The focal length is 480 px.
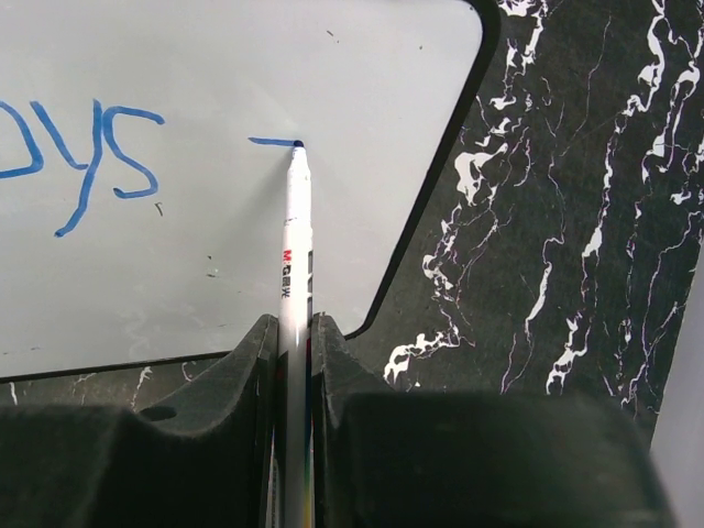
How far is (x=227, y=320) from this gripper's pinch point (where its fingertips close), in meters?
0.110

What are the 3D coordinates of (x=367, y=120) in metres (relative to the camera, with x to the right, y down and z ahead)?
(0.005, -0.048, 0.162)

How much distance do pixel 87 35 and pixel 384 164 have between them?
0.104 m

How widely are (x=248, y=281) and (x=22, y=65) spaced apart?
126 mm

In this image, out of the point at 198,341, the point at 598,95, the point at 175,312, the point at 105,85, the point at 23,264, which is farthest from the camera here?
the point at 598,95

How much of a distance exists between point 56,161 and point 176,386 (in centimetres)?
18.4

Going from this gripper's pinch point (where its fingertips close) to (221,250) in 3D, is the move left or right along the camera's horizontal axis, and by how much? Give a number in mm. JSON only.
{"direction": "left", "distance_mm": 37}

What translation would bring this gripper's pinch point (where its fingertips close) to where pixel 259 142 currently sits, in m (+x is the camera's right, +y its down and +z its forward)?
(-0.013, -0.060, 0.009)

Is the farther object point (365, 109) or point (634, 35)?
point (634, 35)

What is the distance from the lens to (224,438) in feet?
0.198

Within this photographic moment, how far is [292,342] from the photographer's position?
13.1 cm

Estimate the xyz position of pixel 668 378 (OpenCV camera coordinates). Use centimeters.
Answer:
(26.8, 9.8, 42.0)

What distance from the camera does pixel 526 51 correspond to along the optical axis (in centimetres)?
38.1

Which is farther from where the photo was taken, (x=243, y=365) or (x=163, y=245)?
(x=163, y=245)

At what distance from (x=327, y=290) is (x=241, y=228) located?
0.071m

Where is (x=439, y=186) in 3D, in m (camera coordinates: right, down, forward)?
(0.063, -0.056, 0.353)

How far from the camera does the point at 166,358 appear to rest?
0.262m

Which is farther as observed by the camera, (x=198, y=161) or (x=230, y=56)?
(x=198, y=161)

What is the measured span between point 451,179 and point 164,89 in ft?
0.840

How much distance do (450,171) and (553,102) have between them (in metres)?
0.110

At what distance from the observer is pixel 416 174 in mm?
190

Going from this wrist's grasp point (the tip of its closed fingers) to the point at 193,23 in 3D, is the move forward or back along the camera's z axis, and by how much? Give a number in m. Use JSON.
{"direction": "back", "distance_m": 0.026}

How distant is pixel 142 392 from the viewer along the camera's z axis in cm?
28.4

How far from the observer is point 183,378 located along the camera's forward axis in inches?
11.50

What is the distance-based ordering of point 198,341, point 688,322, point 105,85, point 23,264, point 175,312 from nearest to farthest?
1. point 105,85
2. point 23,264
3. point 175,312
4. point 198,341
5. point 688,322

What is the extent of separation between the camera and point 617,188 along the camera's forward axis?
0.407m

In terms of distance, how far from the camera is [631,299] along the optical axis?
16.09 inches
